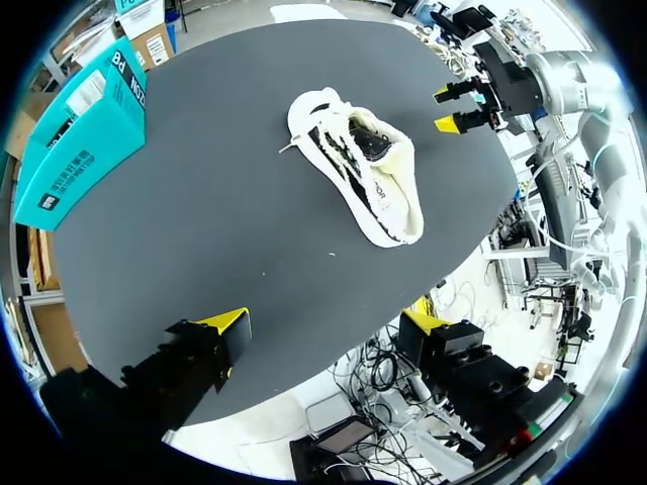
If you measured from the camera, how much farther would pixel x=509, y=227 be than pixel x=364, y=104?
Options: 2862 mm | 1003 mm | 594 mm | 1694 mm

1003 mm

How distant is the shoe at x=365, y=167 from pixel x=338, y=117?
Options: 78 mm | 36 mm

78 mm

Is the distance from the camera to the shoe at x=365, y=167 greater than the distance to pixel x=418, y=164?
Options: No | Yes

No

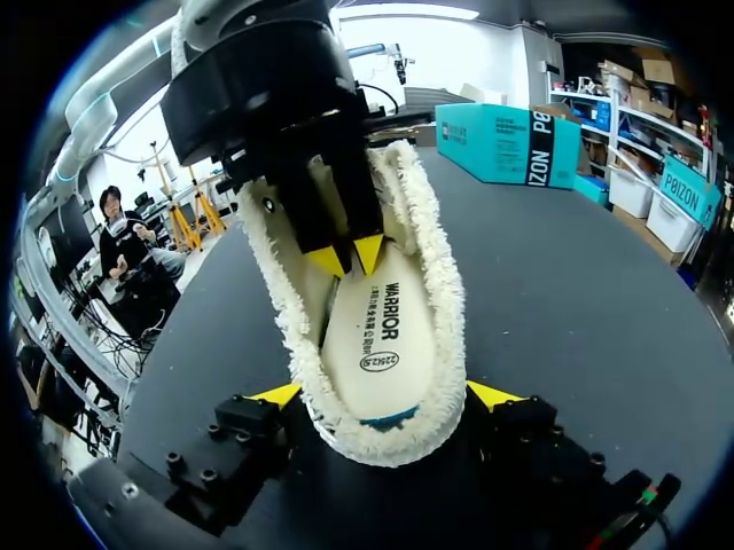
How distant is the shoe at x=430, y=229 from pixel x=405, y=300?
Options: 43 mm | 11 mm | 21 mm | 87 mm

43 mm

Is the distance from the camera to the teal box at x=505, y=138 greater than the distance to the shoe at x=430, y=229?
Options: Yes | No

Yes

